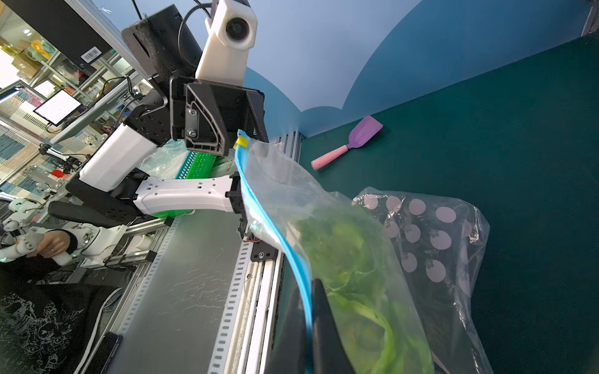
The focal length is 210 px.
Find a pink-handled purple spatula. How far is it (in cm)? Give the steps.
Pixel: (369, 126)
Opposite edges: (318, 169), (376, 120)
Span in pixels = √((376 - 318)² + (169 - 120)²) = 76 px
Actual span ≈ 19.4 cm
Distance = focal length · actual span / span in pixels = 210 · 19.4 / 76 = 53.6 cm
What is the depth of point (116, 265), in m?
0.803
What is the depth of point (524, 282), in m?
0.272
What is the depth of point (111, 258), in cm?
82.8
